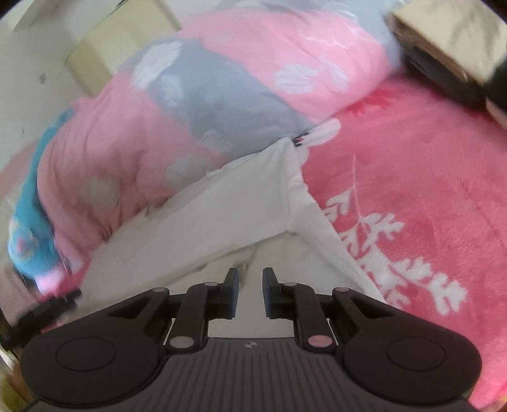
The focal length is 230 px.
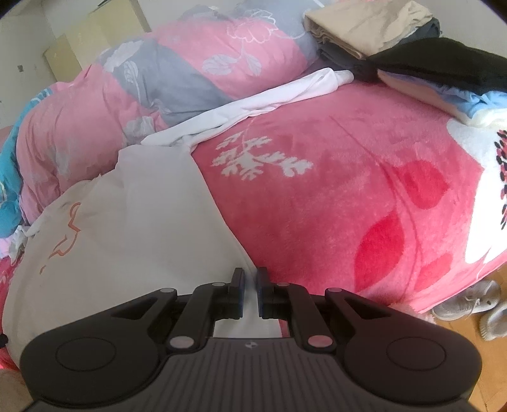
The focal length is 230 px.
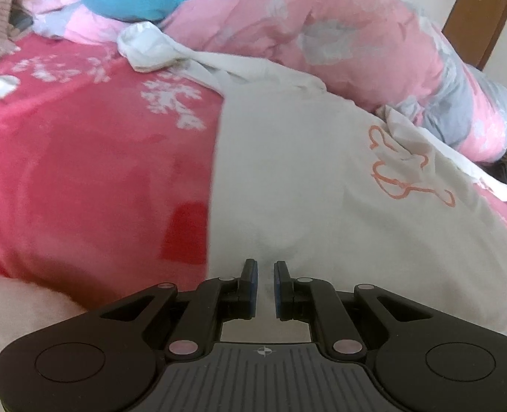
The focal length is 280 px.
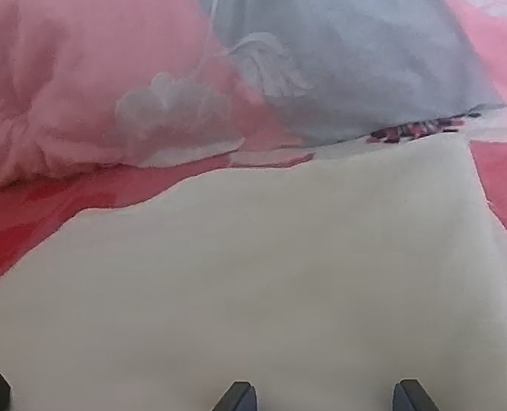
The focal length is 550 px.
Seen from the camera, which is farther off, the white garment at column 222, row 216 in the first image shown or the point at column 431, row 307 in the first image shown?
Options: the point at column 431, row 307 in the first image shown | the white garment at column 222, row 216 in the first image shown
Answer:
the white garment at column 222, row 216 in the first image shown
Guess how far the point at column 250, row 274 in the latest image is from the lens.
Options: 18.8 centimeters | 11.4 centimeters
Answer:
18.8 centimeters
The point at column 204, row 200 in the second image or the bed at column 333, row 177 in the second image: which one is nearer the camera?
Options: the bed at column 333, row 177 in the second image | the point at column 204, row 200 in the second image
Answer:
the bed at column 333, row 177 in the second image
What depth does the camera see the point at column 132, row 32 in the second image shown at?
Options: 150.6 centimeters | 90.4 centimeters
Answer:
150.6 centimeters
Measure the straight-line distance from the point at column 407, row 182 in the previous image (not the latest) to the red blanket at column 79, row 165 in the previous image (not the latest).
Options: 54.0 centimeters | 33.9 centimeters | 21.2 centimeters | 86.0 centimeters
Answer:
33.9 centimeters
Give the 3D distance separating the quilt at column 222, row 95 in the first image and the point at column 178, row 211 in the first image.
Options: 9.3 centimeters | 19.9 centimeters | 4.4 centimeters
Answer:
19.9 centimeters
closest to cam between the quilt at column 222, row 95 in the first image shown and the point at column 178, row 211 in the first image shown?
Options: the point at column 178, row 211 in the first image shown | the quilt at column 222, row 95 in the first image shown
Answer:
the quilt at column 222, row 95 in the first image shown
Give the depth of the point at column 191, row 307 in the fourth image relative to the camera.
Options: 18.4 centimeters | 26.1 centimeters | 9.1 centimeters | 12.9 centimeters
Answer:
18.4 centimeters
